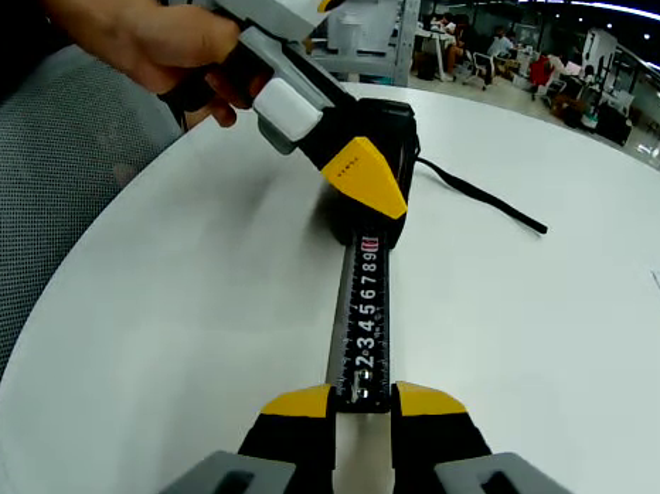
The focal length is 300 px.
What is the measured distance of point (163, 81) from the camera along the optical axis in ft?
0.498

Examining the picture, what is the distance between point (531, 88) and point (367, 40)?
467.0 cm

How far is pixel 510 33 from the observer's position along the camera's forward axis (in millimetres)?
3777

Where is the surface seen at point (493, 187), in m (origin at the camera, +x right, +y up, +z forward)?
(0.164, 0.061, 0.268)

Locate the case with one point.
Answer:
(384, 135)

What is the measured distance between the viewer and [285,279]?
0.185 meters

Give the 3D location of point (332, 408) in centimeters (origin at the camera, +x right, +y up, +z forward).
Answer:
(-0.1, -5.2, 8.7)

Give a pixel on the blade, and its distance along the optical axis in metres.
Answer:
[363,331], 0.140 metres

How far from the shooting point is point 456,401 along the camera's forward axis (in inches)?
3.23

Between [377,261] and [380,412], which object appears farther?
[377,261]

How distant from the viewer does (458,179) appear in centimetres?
25.7

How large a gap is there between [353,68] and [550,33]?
5.829 metres

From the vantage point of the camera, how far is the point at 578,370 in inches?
5.01

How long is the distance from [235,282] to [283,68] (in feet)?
0.424

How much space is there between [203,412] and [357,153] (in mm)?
158

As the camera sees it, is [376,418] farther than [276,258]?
No

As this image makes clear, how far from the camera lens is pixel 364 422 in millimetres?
122

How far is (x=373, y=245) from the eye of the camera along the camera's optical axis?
0.184 metres

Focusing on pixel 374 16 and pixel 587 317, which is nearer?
pixel 587 317
